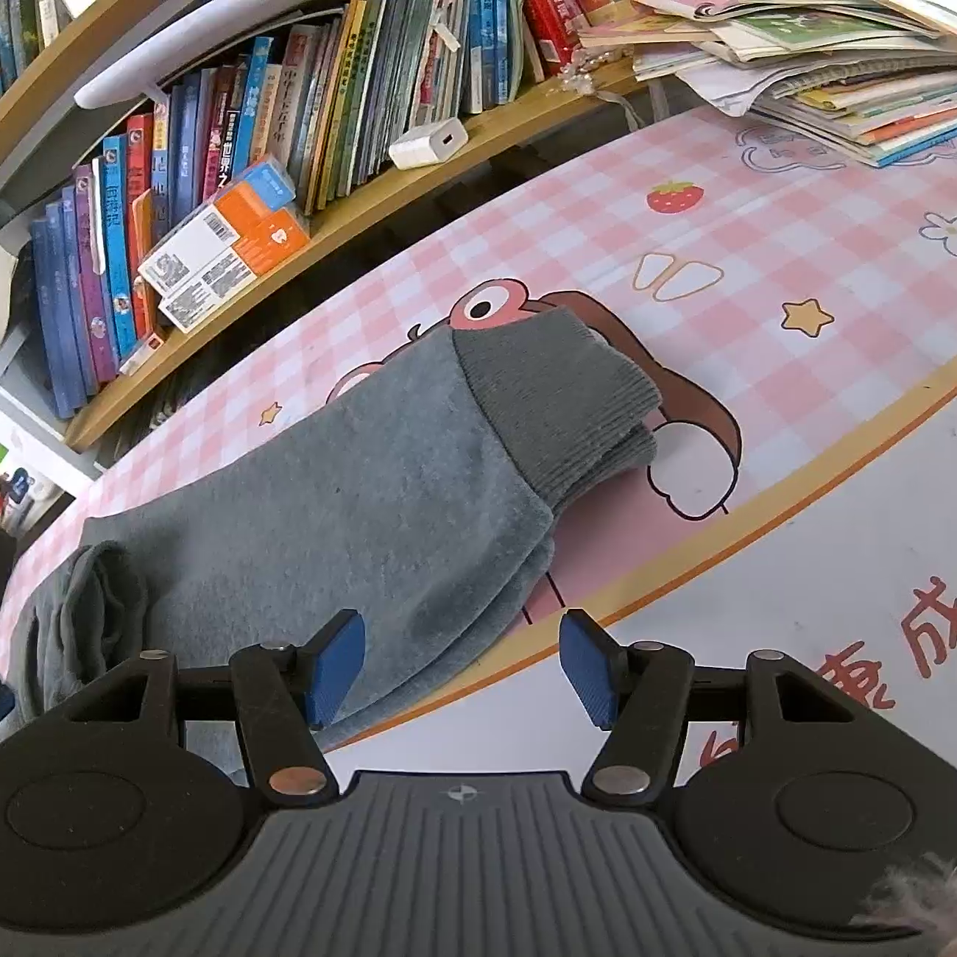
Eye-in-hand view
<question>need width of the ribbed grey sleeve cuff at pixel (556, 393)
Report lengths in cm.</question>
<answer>5.4 cm</answer>
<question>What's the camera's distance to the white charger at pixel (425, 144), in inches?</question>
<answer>14.5 in</answer>
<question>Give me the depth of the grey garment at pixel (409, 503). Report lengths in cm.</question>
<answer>21.5 cm</answer>
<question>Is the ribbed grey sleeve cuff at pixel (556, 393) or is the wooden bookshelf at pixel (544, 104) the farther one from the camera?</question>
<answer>The wooden bookshelf</answer>
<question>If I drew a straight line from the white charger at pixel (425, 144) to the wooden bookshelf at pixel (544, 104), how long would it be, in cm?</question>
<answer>11.0 cm</answer>
